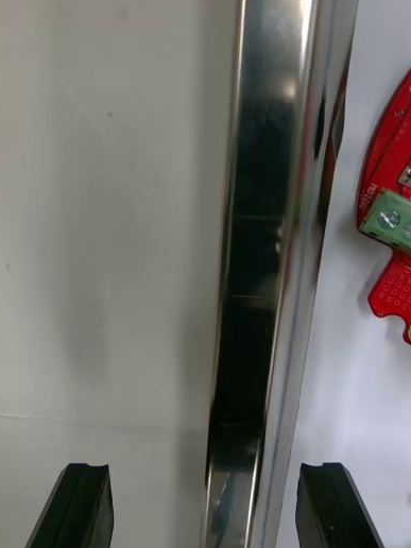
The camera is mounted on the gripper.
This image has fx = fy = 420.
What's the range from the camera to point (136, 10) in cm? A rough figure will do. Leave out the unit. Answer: 9
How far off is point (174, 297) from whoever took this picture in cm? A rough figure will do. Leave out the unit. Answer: 11
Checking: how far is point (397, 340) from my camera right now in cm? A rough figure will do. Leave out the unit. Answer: 10
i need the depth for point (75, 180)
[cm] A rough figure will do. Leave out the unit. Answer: 10
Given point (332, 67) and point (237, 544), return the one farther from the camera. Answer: point (237, 544)
